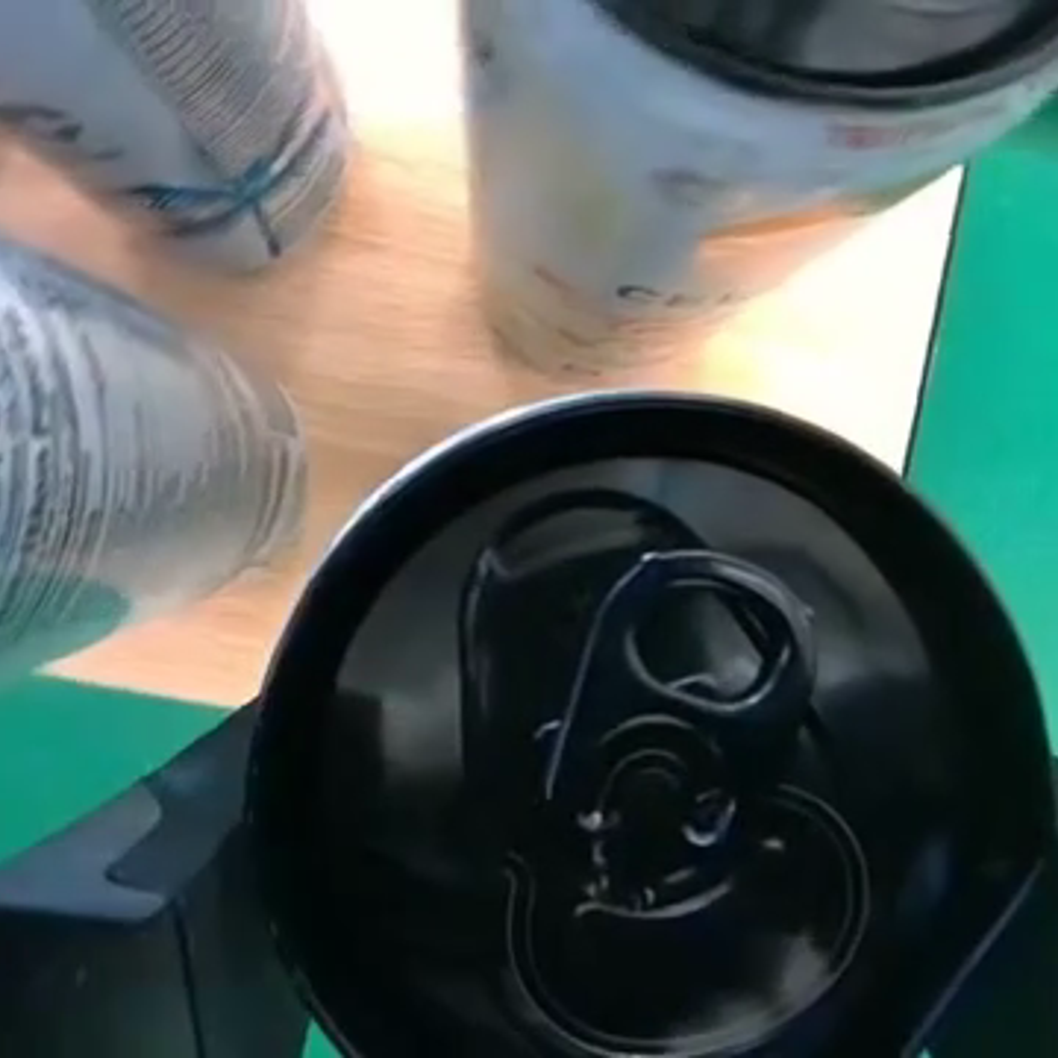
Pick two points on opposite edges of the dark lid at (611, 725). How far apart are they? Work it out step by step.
Actual span ≈ 6.2 cm
Edges: (260, 725), (1041, 725)
Span in the image = 1041 - 260 = 781 px
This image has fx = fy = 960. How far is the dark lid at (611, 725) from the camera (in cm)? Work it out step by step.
Distance = focal length * actual span / span in the image = 960 * 6.2 / 781 = 7.6 cm
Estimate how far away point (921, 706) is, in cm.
8.0
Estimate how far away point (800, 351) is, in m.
0.218
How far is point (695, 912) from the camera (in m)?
0.077
